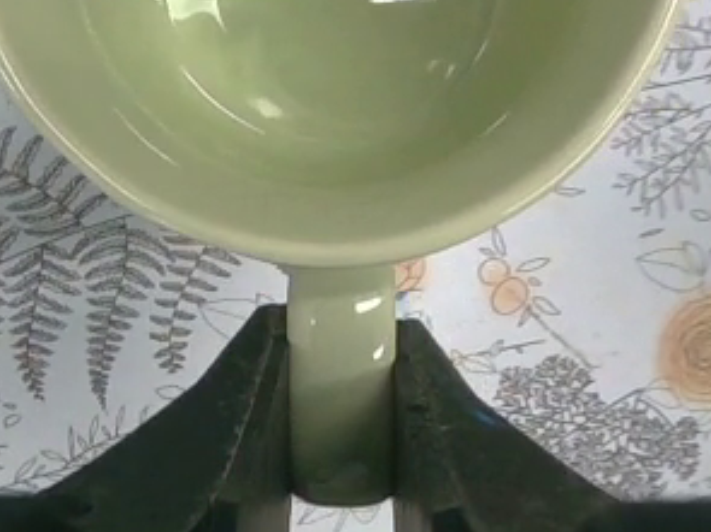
The surface at x=625, y=405 has a depth from the camera of thirty-two centimetres.
From where the picture was taken, the surface at x=567, y=155 is about eleven centimetres away.
Relative to the camera, the surface at x=280, y=73 sits at a depth of fourteen centimetres.
From the viewpoint of this photo, the surface at x=666, y=152 is thirty centimetres away.
The range from the camera to the surface at x=121, y=381 is twenty-eight centimetres.
The distance from the camera to the surface at x=203, y=287 is twenty-eight centimetres.
In this image, the depth of the surface at x=83, y=434 is roughly twenty-eight centimetres.
